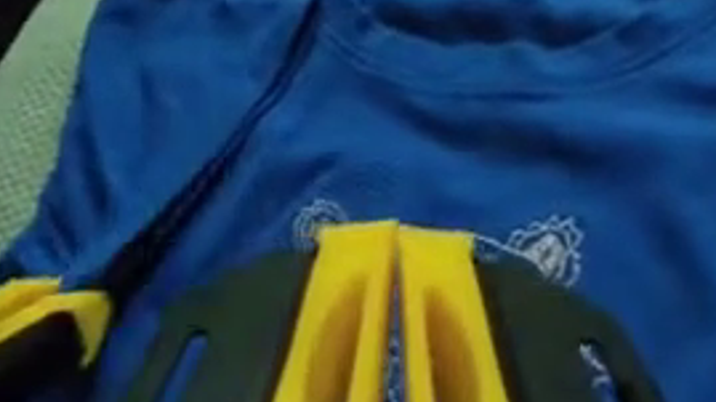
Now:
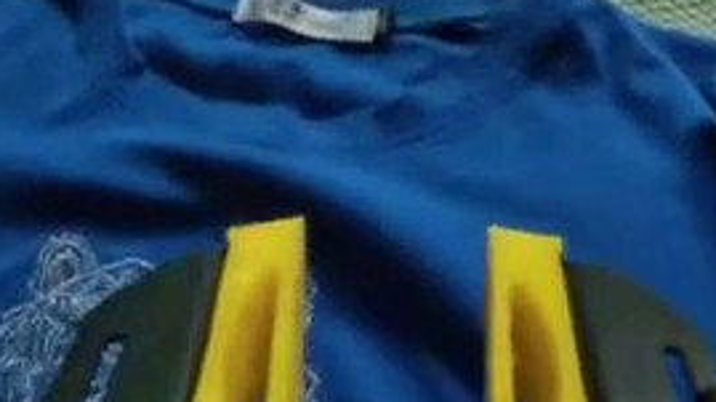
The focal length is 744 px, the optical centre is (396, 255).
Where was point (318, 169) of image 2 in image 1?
[565, 100]
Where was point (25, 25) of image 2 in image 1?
out of view
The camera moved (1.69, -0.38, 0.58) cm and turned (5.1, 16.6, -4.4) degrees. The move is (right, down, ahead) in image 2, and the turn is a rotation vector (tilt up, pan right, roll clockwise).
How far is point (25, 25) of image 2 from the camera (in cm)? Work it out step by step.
Match in image 1: out of view, so can't triangulate
Depth: about 35.1 cm
